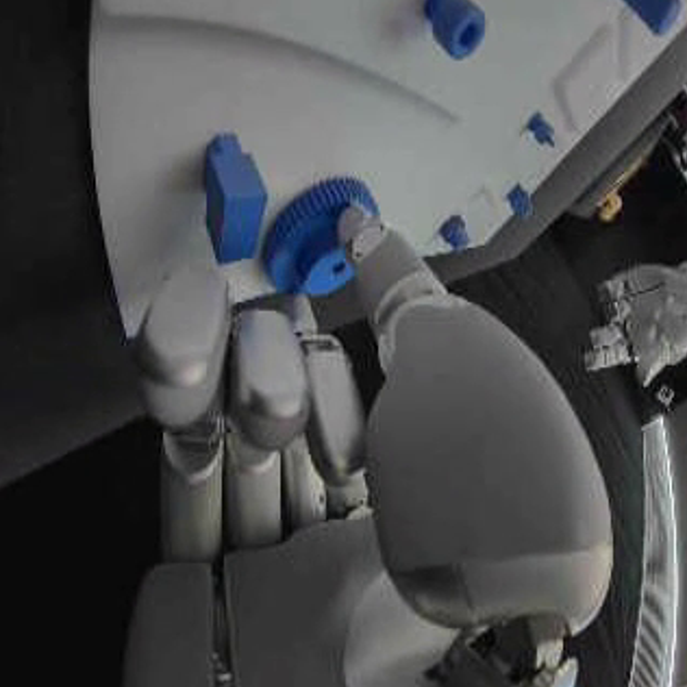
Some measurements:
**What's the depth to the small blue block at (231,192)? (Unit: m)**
0.069 m

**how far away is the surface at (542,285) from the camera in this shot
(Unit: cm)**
156.1 cm

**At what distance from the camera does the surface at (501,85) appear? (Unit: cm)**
11.4 cm

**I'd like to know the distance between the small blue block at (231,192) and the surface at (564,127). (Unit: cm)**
27.6 cm

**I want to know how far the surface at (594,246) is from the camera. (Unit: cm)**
203.2 cm

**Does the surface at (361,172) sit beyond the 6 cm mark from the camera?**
yes

